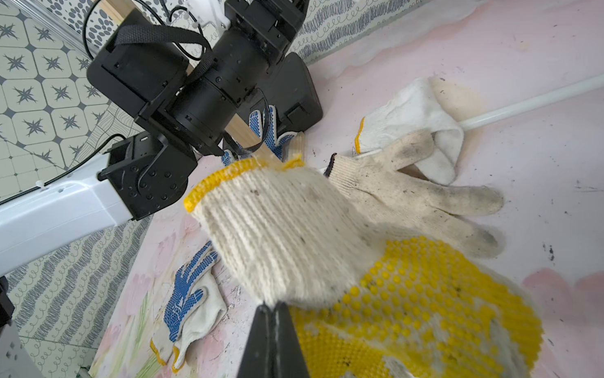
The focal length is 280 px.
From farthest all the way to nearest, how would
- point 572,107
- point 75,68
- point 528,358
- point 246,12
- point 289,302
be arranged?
point 75,68
point 572,107
point 246,12
point 528,358
point 289,302

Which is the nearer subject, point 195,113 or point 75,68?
point 195,113

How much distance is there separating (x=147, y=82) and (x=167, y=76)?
0.057 feet

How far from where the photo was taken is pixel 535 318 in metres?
0.118

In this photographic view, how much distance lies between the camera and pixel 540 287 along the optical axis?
10.77 inches

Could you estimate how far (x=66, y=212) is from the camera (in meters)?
0.222

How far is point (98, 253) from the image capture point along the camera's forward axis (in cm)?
71.4

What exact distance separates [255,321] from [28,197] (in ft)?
0.890

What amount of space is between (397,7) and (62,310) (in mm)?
1008

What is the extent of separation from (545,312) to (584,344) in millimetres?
25

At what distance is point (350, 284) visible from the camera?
102 millimetres

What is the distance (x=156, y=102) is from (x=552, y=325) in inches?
14.51

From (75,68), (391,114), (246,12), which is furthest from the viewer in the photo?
(75,68)

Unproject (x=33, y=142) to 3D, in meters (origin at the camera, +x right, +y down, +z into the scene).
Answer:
(-0.687, -0.108, 0.612)

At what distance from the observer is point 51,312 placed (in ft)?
2.035

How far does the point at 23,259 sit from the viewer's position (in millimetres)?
223

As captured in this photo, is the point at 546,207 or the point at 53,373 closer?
the point at 546,207

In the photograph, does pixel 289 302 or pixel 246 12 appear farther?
pixel 246 12

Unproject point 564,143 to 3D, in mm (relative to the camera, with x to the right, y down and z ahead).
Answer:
(258, -44, 306)

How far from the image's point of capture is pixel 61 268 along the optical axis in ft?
2.106

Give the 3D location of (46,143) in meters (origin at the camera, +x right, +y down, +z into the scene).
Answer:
(-0.672, -0.109, 0.633)

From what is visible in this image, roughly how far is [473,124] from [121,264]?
88.3 centimetres

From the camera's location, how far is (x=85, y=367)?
26.43 inches
